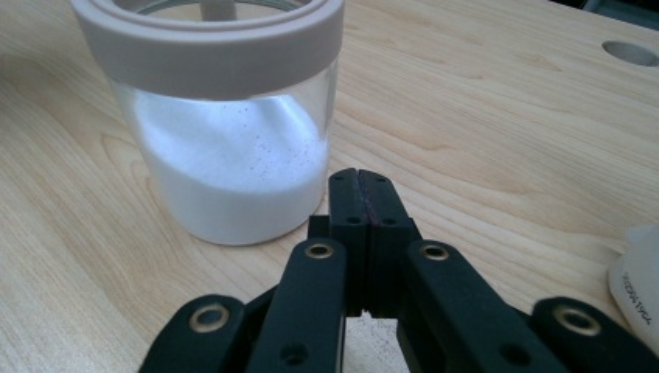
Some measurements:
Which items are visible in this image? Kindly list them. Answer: Black gripper, clear container of white substance, wood-grain tabletop, partial white object with printing
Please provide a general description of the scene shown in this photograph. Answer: A black two-fingered gripper with its fingers closed extends over a light wood-grain tabletop. Beyond it stands a clear container with a pale rim, partly filled with a white granular or powdery substance. Part of a white object with dark printed characters is visible at the right edge, and a round hole is present in the tabletop near the upper right.
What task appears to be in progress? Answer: Possibly handling the container or its white contents; the gripper is closed and holds nothing visible
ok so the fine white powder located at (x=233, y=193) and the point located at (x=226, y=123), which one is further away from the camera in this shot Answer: The fine white powder
